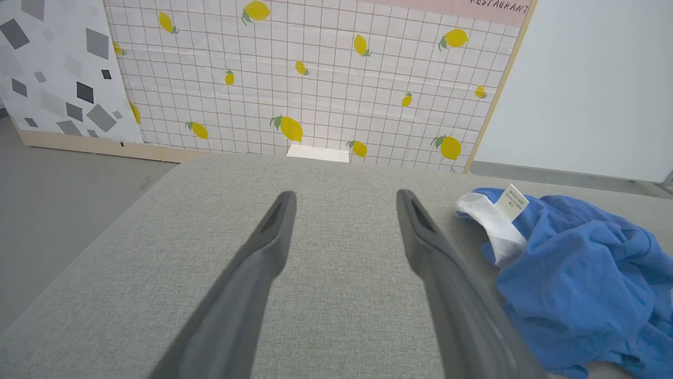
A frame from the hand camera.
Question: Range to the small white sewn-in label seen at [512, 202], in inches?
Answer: About 9.1in from the camera.

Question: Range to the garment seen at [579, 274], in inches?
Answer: About 7.0in from the camera.

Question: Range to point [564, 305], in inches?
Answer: About 6.8in from the camera.

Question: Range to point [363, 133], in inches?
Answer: About 36.0in from the camera.

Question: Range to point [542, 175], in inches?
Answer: About 46.2in from the camera.

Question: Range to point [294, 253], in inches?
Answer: About 10.1in from the camera.

